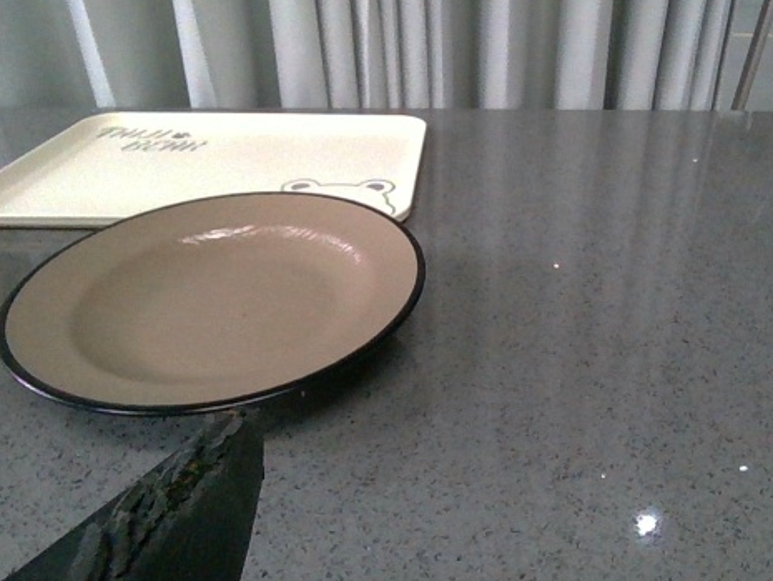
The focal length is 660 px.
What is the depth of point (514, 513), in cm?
28.5
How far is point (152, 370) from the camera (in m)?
0.341
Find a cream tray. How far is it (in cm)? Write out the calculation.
Location: (180, 165)
Opposite edges: (0, 169), (419, 169)
Size in pixels = 419 - 0 = 419 px
True size: about 38.0 cm
Depth = focal length * true size / size in pixels = 660 * 38.0 / 419 = 59.9 cm
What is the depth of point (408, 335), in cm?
40.2
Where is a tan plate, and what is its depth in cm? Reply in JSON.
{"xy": [211, 295], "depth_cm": 40.5}
